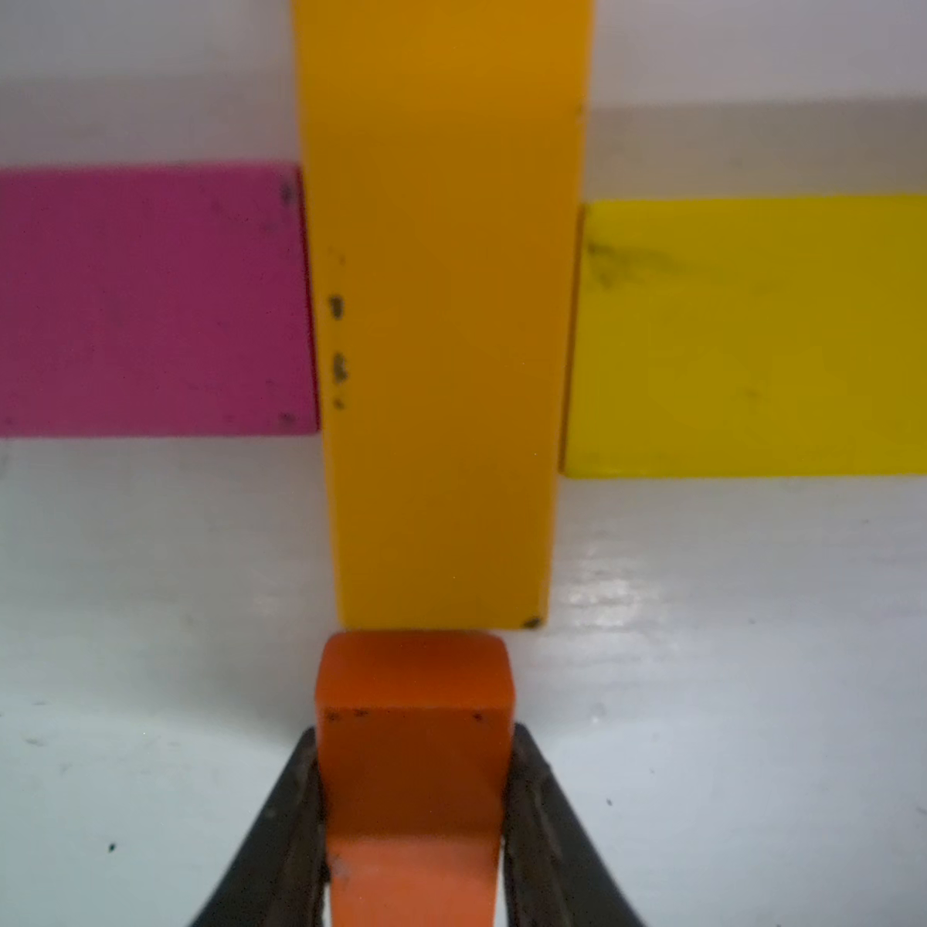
[request] Lining up with the amber block located at (439,322) — what's the left/right and up/down move for the gripper? No need to be exact. Say it as you would aloud.
[reply] Right by two millimetres, then up by seventy-four millimetres.
[request] Report fingertip-to-orange block located at (411,803) range. No need to be exact. Say it as you would aloud.
[reply] Fifteen millimetres.
